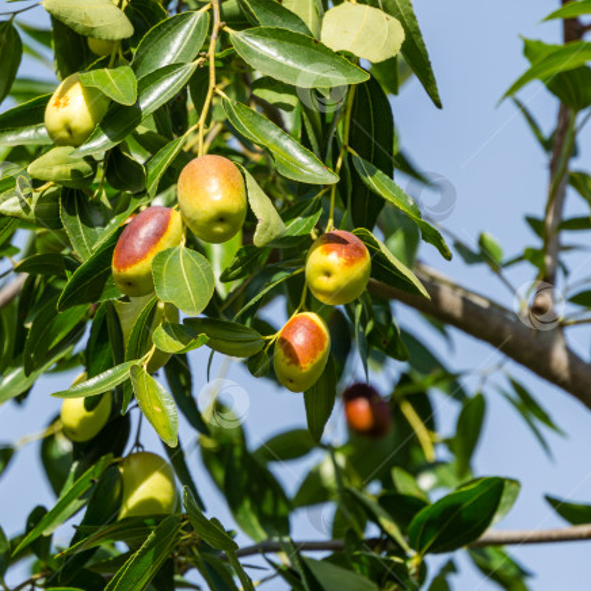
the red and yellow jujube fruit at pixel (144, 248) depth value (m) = 0.527
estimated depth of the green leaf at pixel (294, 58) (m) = 0.556
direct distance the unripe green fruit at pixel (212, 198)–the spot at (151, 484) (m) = 0.158
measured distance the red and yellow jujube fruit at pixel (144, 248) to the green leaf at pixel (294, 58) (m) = 0.082
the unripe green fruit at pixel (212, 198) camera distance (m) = 0.518
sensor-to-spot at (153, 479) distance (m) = 0.641
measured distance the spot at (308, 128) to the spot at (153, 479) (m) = 0.144
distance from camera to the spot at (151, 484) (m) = 0.639
